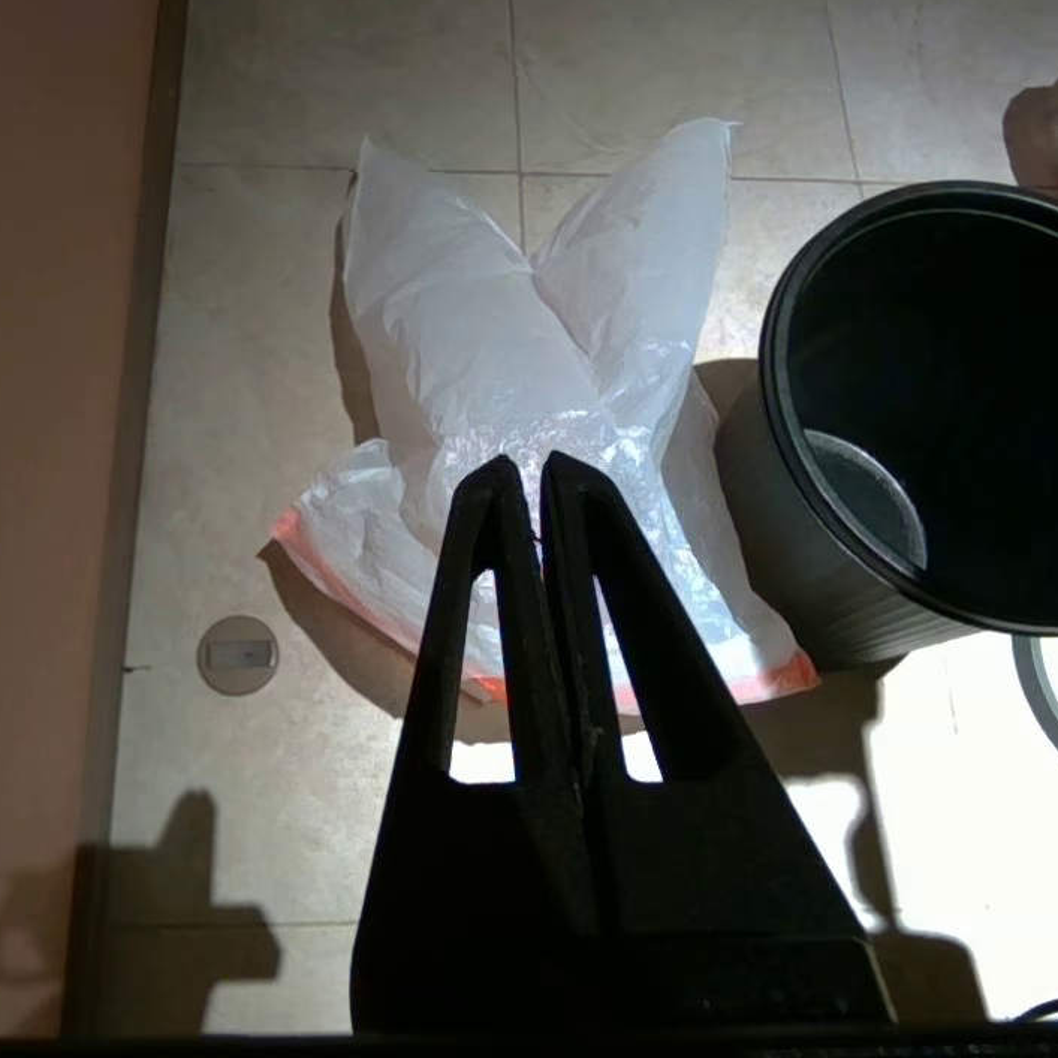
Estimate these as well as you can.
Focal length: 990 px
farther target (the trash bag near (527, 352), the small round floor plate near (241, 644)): the small round floor plate
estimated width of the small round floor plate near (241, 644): 6cm
